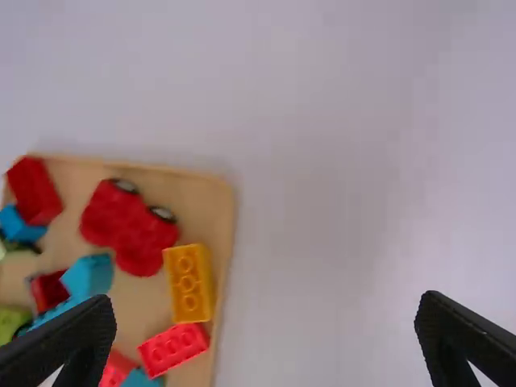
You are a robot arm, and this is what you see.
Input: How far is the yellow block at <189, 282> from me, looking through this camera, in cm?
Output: 26.8
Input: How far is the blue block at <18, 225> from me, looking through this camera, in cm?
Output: 31.1
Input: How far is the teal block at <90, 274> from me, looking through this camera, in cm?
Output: 28.0
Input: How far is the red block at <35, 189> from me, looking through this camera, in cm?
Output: 31.6
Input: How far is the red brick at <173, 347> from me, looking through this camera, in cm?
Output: 27.9
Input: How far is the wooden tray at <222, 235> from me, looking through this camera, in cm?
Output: 28.1
